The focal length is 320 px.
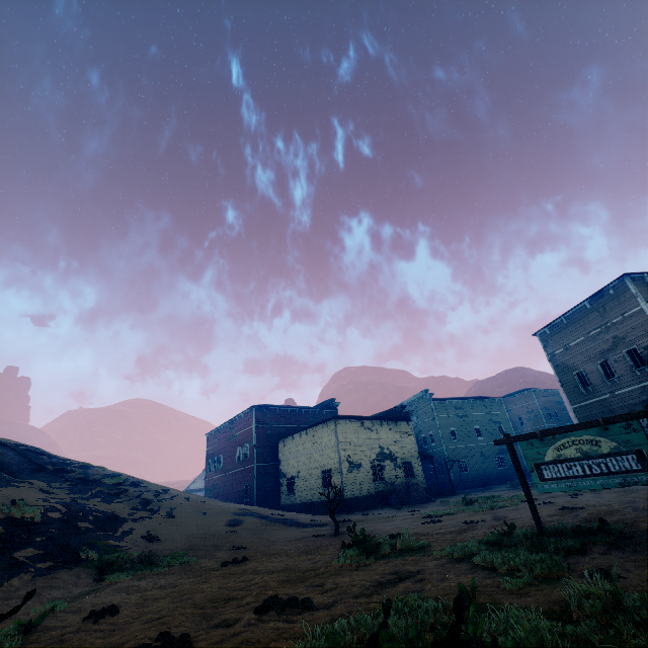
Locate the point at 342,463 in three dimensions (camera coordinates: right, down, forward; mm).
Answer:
(1533, 11393, 26516)

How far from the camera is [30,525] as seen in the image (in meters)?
10.8

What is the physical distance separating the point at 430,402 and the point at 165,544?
38.4 metres

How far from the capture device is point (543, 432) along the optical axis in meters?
7.59

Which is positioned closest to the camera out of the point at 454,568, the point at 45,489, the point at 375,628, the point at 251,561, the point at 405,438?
the point at 375,628

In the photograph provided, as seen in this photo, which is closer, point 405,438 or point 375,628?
point 375,628

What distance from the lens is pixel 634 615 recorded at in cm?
295

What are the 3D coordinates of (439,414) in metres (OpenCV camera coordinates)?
(15.75, 12.31, 44.03)

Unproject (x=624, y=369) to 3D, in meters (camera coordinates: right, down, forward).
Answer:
(18.60, 2.79, 20.08)

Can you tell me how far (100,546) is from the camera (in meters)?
11.4

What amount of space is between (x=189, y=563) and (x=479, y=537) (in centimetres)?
867

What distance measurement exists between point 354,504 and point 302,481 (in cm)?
629

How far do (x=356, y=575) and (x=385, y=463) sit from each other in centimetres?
2459

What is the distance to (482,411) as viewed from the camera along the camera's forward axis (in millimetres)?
46125

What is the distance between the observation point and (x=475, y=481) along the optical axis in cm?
4097

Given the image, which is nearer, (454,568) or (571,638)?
(571,638)

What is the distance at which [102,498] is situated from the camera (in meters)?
16.4

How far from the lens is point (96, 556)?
35.1 feet

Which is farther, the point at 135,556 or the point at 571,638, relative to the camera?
the point at 135,556

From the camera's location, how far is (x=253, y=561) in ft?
29.9

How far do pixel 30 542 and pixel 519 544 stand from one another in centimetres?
1399

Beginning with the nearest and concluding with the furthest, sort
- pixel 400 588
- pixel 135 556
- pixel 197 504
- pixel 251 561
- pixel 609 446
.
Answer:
pixel 400 588
pixel 609 446
pixel 251 561
pixel 135 556
pixel 197 504

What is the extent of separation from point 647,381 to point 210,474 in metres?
45.4
